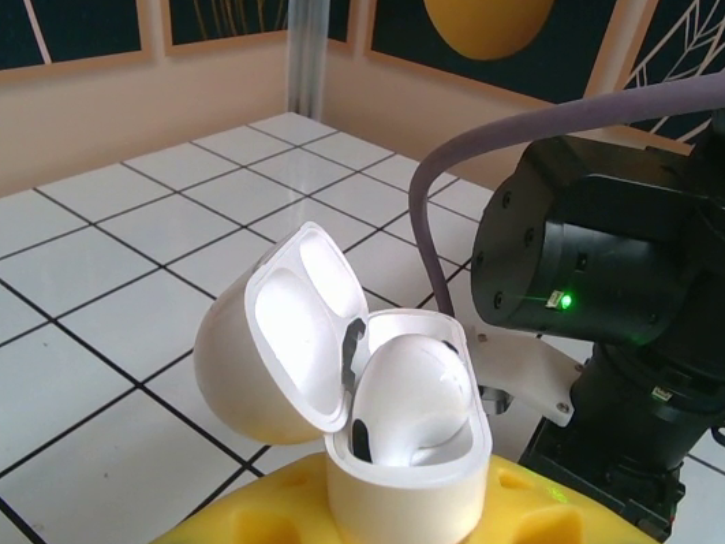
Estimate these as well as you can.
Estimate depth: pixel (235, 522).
about 67 mm
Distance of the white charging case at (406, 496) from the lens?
about 59 mm
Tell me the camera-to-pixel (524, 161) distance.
about 194 mm
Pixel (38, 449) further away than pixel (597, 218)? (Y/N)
Y
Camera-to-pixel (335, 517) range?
about 66 mm
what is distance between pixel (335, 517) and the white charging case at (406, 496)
about 12 mm
